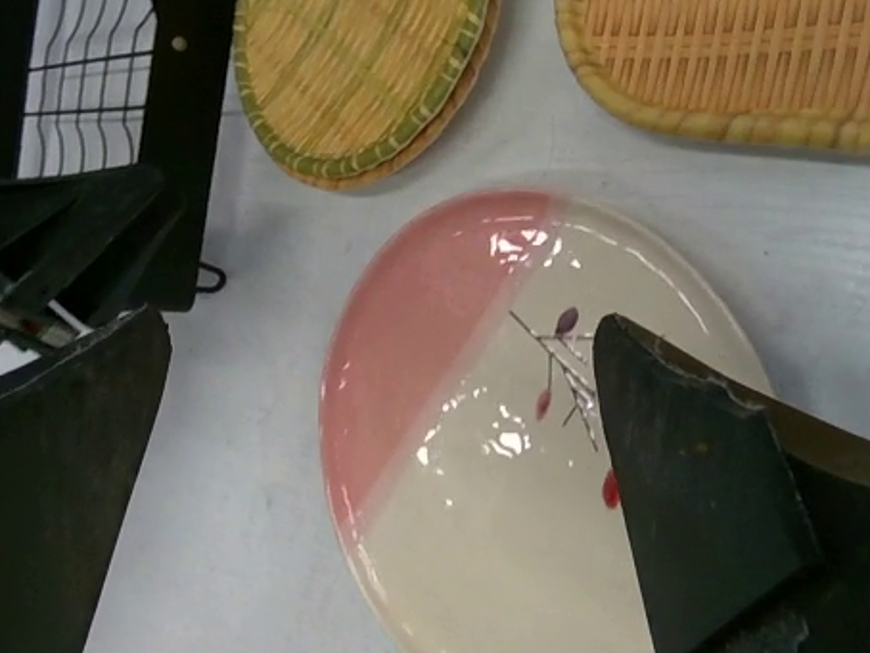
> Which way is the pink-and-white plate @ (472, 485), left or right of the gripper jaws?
Looks like right.
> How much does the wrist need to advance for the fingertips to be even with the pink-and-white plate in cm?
3.7 centimeters along the approach axis.
